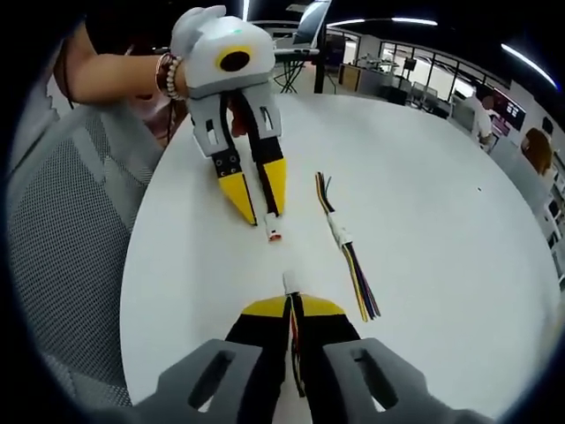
### Estimate the camera's range to point (309, 211). (in cm)
18.0 cm

### point (290, 59) vs point (353, 237), which is further away
point (290, 59)

### Which object has the greater depth, point (133, 239) or point (177, 310)?
point (133, 239)

### Give me the depth of point (271, 182). (in cm)
15.9 cm

### Length of the straight line joining point (271, 182) and point (290, 59)? (in cm)
53.7 cm

